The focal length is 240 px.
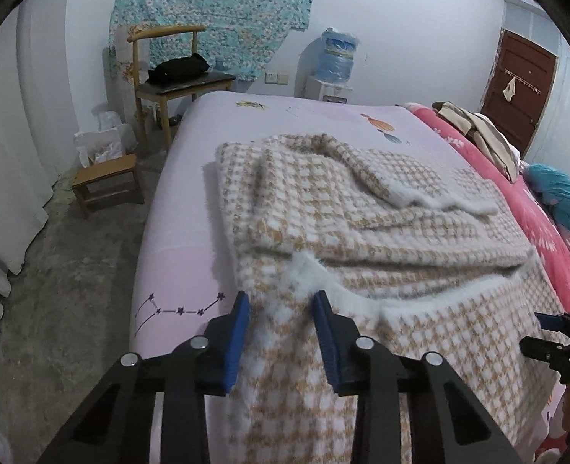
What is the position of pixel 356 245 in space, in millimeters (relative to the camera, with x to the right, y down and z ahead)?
(48, 9, 154)

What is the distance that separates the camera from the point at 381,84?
1.577m

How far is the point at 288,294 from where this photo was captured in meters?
0.115

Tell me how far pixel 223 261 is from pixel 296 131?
10.73 inches

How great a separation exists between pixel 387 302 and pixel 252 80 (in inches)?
68.41

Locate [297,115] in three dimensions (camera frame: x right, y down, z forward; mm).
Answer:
(27, -232, 426)

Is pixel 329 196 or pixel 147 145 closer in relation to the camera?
pixel 329 196

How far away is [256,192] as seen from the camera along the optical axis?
0.614 feet

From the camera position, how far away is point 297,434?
0.086m

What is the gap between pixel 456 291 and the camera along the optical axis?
151 mm

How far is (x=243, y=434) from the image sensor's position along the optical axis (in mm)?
79

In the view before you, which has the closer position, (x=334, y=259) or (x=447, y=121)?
(x=334, y=259)

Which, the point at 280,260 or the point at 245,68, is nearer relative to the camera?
the point at 280,260

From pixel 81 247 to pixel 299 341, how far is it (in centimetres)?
98.6

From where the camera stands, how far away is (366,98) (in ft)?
5.427

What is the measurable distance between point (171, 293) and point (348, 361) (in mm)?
129

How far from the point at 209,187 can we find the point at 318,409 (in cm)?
21.5

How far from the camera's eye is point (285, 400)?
0.310ft

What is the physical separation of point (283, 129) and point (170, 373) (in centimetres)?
37.1

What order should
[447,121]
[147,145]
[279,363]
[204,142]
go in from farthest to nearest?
[147,145]
[447,121]
[204,142]
[279,363]

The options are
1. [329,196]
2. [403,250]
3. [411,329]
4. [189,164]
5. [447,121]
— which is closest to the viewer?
[411,329]

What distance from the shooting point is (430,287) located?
162 mm

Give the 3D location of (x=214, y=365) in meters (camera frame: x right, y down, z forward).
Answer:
(-0.024, 0.046, 0.069)
